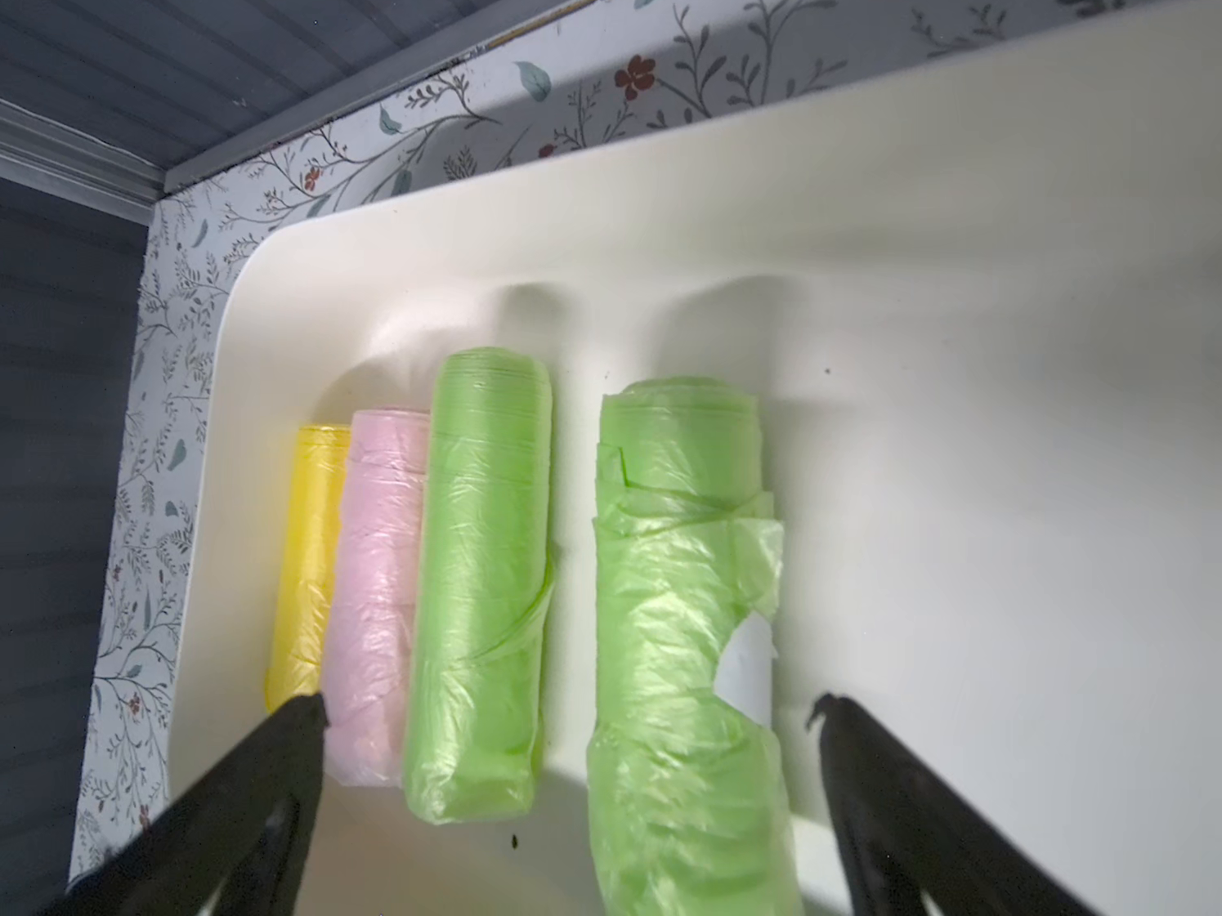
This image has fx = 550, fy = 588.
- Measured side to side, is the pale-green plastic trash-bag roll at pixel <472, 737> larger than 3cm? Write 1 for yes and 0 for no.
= 1
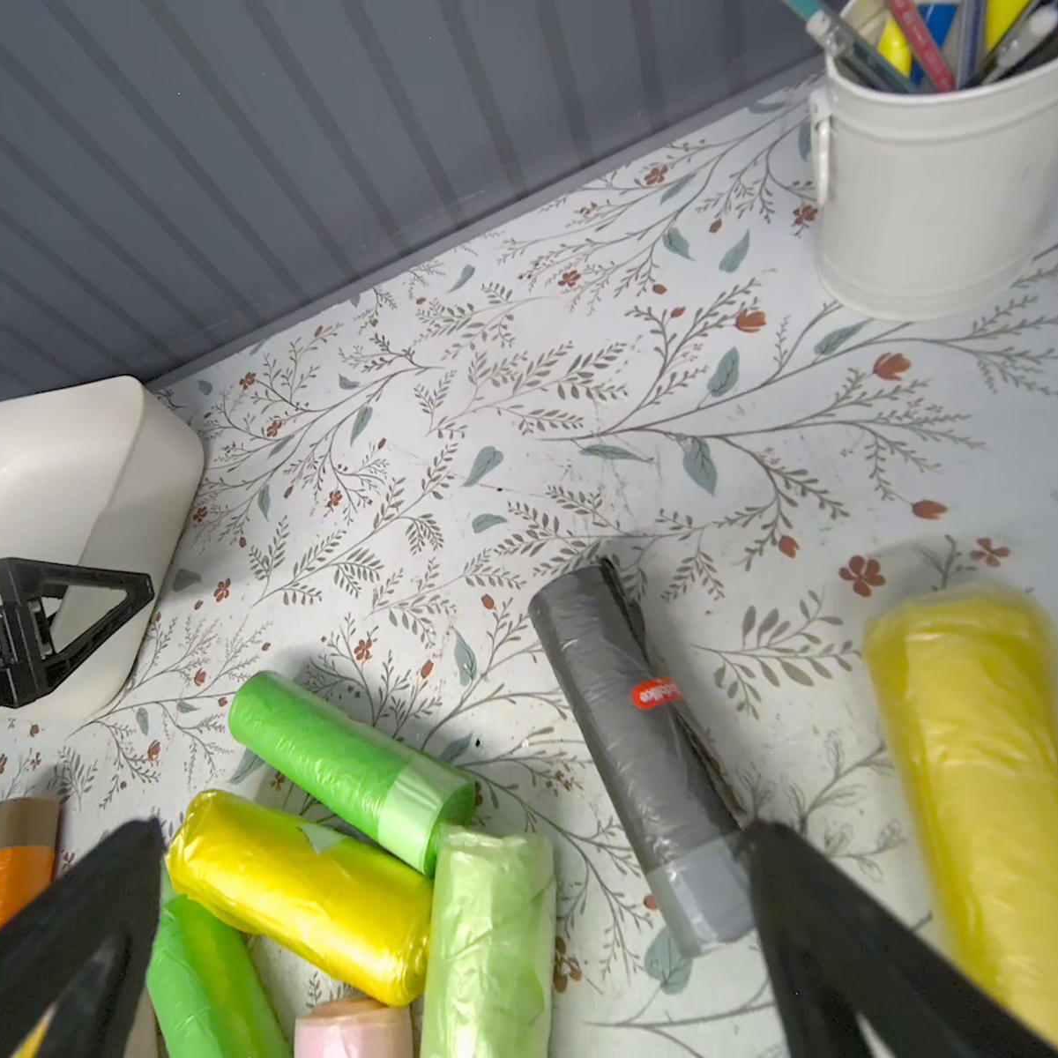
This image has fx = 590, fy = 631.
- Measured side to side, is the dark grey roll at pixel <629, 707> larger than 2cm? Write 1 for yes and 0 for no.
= 1
